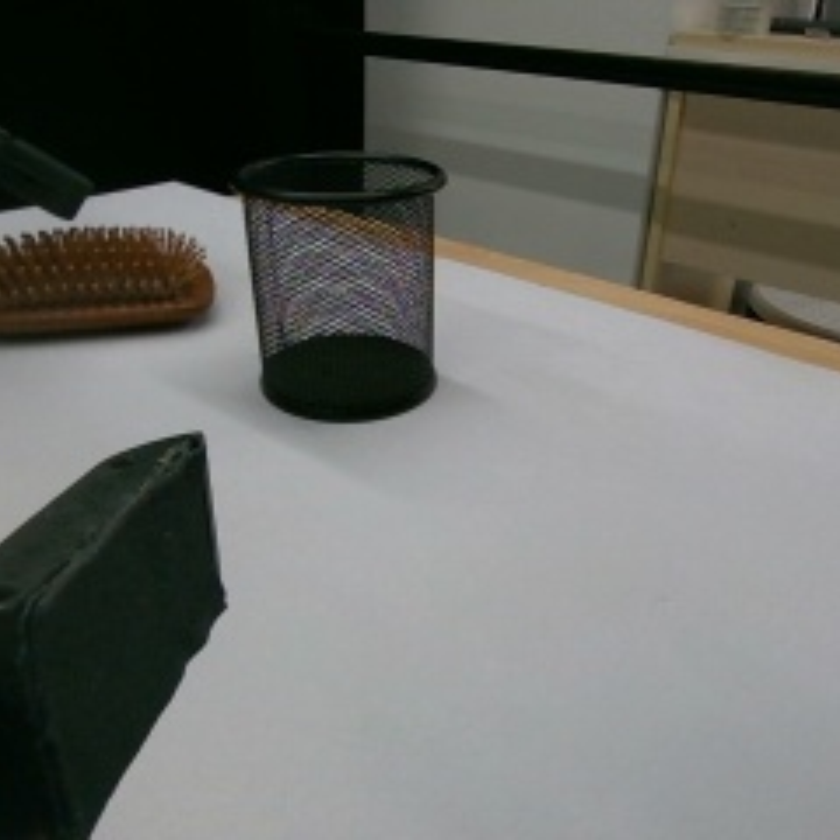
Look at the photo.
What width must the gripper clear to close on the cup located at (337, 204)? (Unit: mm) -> 75
